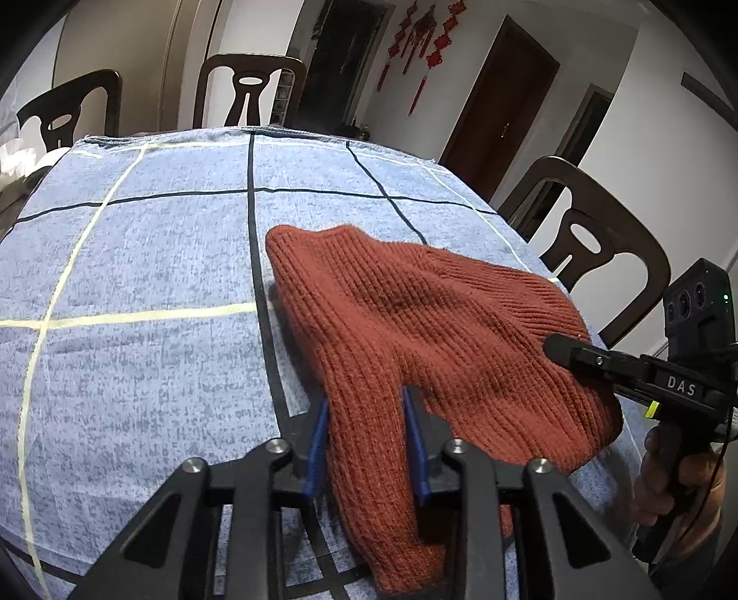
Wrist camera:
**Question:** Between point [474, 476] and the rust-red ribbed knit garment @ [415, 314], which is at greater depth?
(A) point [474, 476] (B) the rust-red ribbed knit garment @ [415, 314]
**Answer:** B

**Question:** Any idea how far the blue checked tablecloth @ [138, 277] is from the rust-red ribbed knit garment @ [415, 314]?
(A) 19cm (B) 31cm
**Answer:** A

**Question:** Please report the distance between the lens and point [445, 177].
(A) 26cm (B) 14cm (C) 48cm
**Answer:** C

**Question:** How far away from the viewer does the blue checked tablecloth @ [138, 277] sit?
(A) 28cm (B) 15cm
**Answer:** B

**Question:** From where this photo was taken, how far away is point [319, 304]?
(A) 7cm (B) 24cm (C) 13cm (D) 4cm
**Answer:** C

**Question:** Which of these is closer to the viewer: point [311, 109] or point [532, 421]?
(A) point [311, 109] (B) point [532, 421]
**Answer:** B

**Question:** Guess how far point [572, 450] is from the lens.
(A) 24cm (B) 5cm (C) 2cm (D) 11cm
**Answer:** D

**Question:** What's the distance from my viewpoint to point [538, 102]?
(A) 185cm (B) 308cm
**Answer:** A

